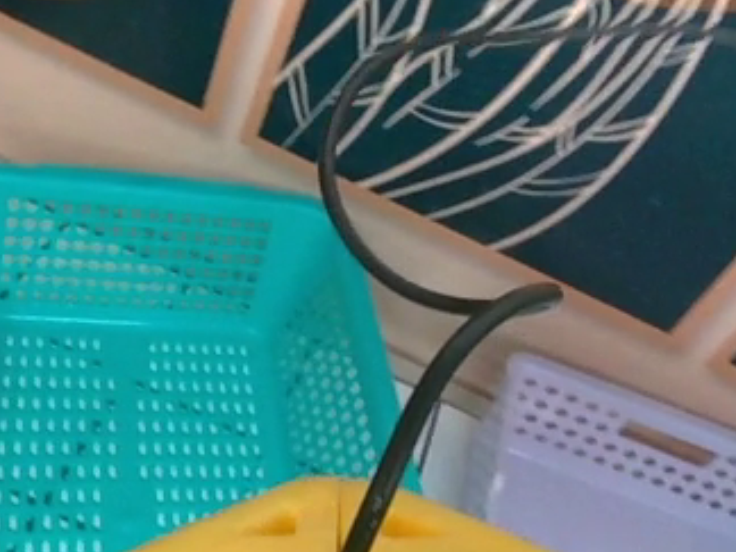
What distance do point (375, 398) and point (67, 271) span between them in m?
0.217

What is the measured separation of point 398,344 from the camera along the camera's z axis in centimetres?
68.0

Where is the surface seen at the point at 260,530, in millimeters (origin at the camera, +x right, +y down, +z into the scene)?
(-10, 22, 82)

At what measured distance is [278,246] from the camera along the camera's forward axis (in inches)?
23.47

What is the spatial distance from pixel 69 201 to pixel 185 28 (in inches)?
5.27

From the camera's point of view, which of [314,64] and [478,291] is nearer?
[314,64]

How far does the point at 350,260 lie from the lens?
0.564 meters

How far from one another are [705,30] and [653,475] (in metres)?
0.314

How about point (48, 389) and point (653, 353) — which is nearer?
point (48, 389)

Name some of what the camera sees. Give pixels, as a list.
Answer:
- black cable [380,498]

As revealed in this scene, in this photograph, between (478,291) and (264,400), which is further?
(478,291)

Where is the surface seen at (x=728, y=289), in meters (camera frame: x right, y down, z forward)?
(0.227, 0.008, 0.579)

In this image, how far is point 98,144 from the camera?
2.127ft

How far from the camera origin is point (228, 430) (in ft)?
1.892

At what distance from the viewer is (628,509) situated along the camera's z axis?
646 millimetres

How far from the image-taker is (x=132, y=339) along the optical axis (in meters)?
0.594

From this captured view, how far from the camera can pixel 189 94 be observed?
0.597 metres

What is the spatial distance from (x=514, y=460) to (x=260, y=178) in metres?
0.264
